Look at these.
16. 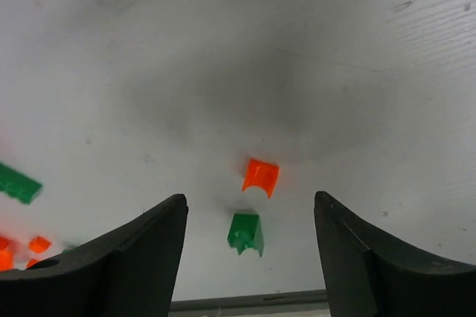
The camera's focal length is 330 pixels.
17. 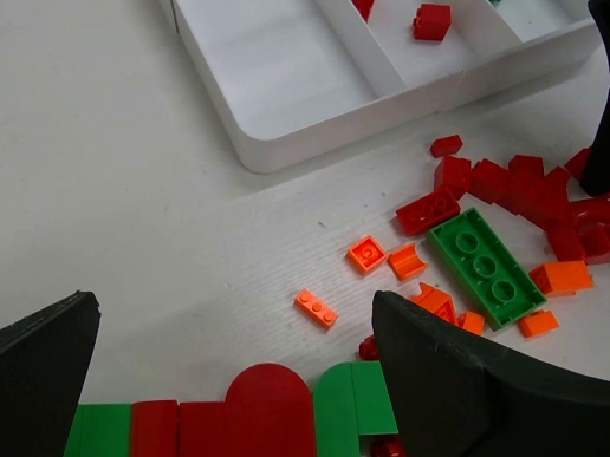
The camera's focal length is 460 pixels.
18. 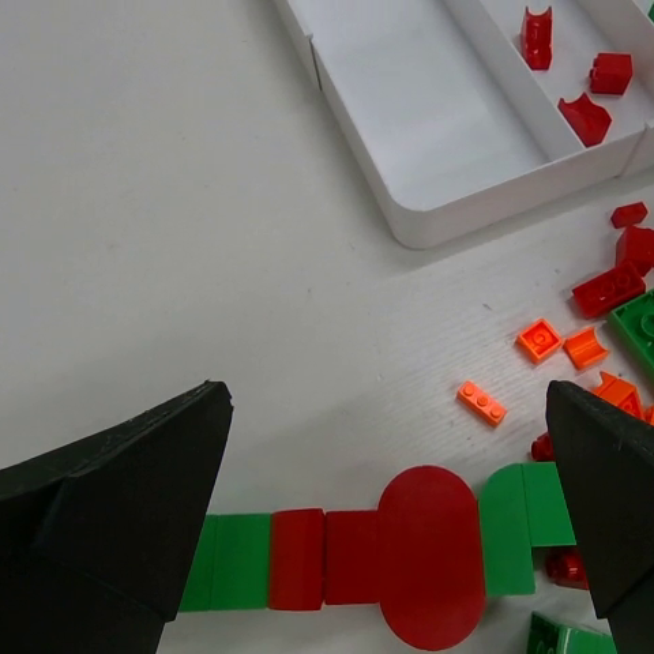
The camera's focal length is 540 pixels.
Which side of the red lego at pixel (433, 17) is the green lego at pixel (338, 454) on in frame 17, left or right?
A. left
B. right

A

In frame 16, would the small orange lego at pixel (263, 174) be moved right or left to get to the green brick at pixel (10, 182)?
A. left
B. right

A

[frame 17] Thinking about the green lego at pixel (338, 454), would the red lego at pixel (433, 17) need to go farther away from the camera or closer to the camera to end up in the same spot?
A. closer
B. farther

A

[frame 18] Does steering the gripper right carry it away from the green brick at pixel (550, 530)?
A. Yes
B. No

B

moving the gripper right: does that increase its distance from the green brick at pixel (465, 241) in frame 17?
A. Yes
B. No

B

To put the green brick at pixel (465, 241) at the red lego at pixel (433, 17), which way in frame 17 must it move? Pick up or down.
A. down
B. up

B

